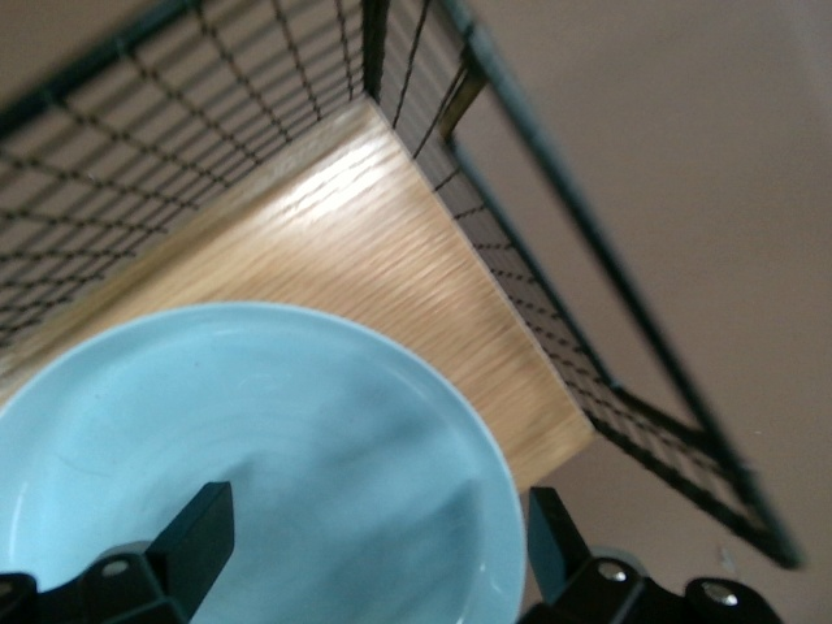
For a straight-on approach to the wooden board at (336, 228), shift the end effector 0.018 metres left and 0.088 metres up.
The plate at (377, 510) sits 0.013 metres from the gripper's fingertips.
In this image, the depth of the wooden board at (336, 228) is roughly 0.175 metres.
